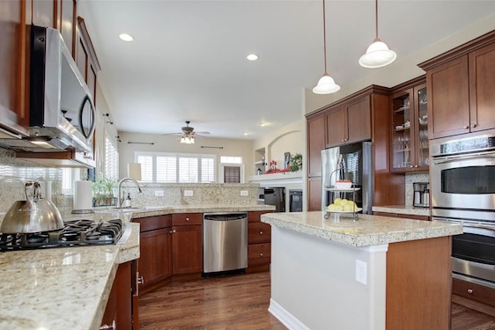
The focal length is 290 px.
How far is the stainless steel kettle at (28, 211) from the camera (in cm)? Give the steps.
Edges: (0, 227), (64, 227)
Real span: about 28.0 cm
Span in the image = 64 - 0 = 64 px
Depth = focal length * real span / span in the image = 290 * 28.0 / 64 = 126.9 cm
